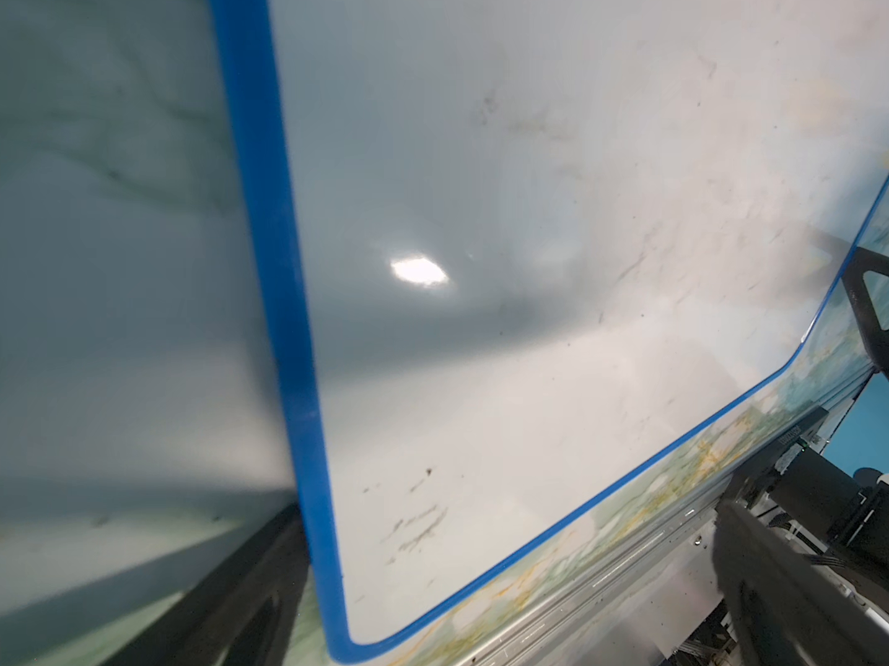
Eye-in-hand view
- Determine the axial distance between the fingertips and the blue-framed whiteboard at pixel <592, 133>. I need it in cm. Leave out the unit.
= 3.3
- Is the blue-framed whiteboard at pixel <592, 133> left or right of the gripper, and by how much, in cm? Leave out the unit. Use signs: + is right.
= 1.9
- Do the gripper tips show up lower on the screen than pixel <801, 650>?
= no
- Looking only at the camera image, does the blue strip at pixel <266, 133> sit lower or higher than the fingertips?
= higher
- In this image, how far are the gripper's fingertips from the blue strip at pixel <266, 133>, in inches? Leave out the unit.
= 3.4
